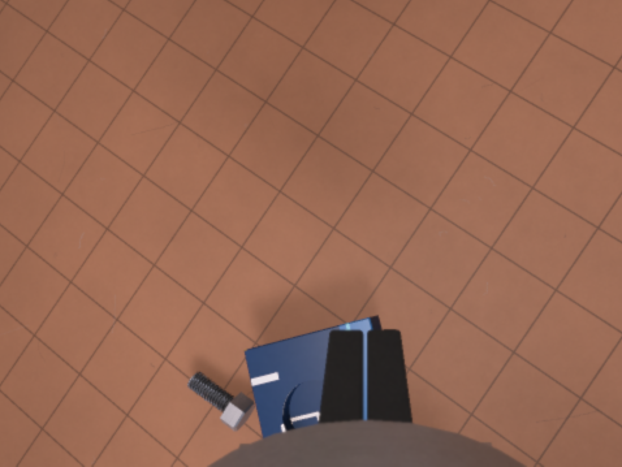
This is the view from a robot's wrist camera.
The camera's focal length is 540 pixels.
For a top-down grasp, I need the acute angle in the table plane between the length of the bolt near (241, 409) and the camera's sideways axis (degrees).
33
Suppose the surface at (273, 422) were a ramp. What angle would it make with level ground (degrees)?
0
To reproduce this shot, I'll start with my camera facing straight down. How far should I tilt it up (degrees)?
17
